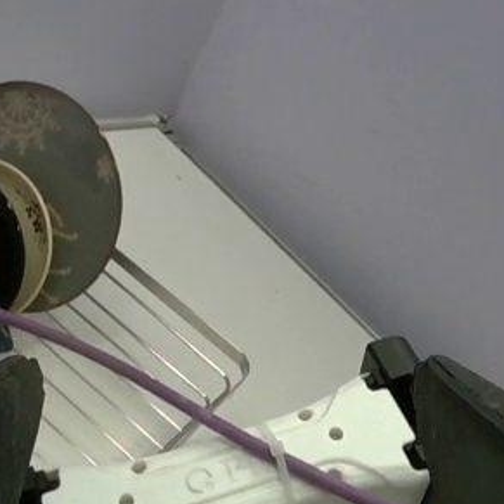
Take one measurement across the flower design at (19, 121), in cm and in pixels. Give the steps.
True span ≈ 5.7 cm
Edges: (17, 91), (23, 155)
Span in the image = sqrt((23 - 17)^2 + (155 - 91)^2) = 64 px
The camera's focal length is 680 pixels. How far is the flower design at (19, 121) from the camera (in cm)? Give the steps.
Distance = focal length * true span / span in the image = 680 * 5.7 / 64 = 60.6 cm
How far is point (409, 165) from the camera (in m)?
0.94
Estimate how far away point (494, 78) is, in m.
0.84
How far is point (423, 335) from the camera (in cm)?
98.7
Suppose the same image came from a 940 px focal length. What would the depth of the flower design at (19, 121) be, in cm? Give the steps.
Distance = focal length * true span / span in the image = 940 * 5.7 / 64 = 83.7 cm
